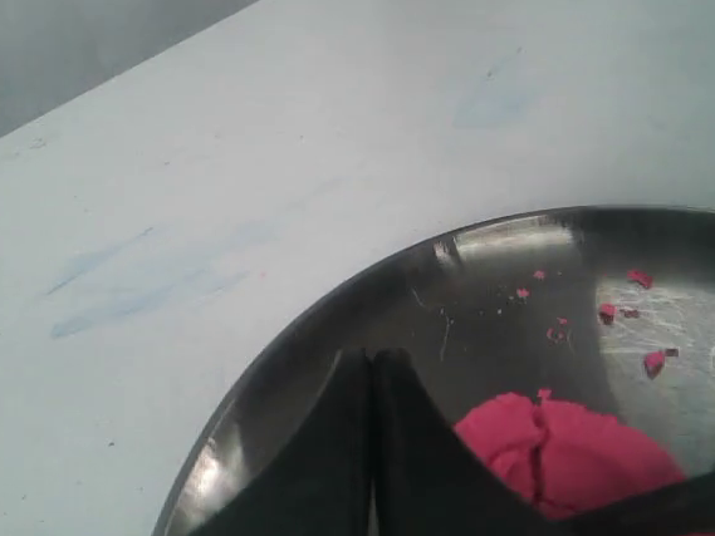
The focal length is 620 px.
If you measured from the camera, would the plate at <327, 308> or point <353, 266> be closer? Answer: That's the plate at <327, 308>.
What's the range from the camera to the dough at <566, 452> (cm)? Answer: Its depth is about 15 cm.
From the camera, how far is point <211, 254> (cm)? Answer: Point <211, 254> sits about 28 cm away.
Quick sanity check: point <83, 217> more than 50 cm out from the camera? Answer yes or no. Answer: No
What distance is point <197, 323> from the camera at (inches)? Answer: Roughly 10 in.
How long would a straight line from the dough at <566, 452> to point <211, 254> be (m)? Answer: Best guess: 0.18 m.
